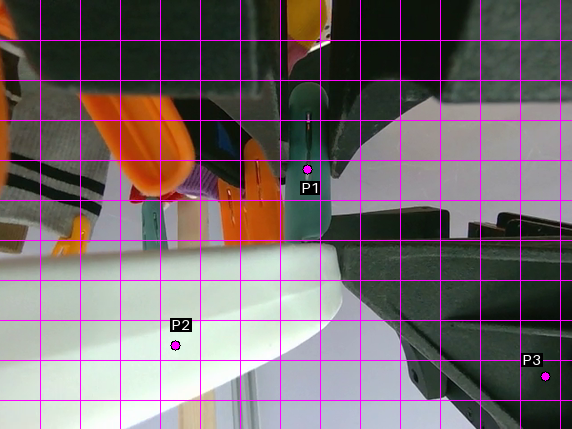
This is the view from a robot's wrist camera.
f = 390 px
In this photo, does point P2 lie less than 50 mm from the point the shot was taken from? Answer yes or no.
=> No.
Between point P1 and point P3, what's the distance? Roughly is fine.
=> About 96 mm.
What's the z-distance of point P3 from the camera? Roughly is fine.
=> About 114 mm.
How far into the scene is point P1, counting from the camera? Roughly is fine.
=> About 126 mm.
